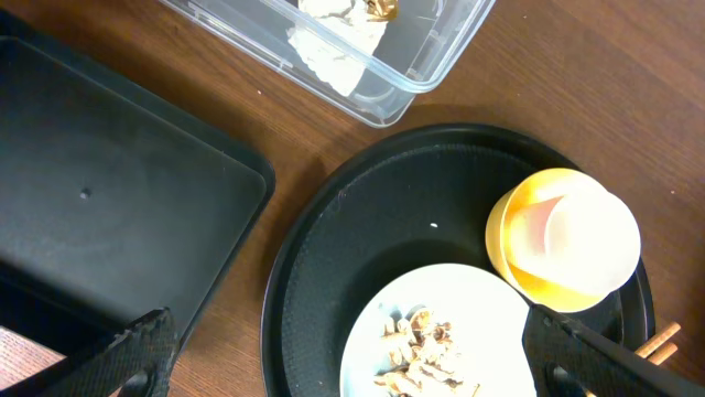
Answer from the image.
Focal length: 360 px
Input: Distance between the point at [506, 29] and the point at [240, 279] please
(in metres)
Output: approx 0.358m
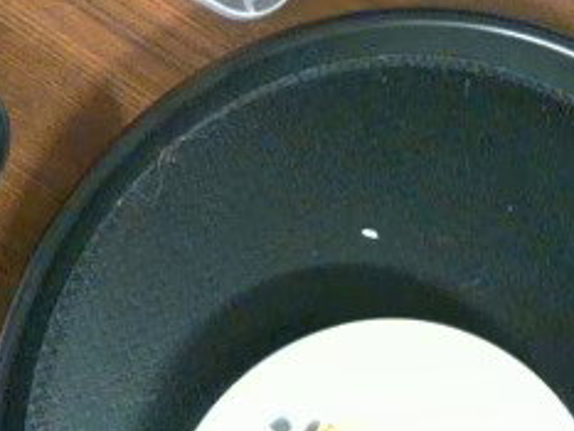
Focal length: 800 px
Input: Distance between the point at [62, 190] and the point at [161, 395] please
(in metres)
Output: approx 0.089m
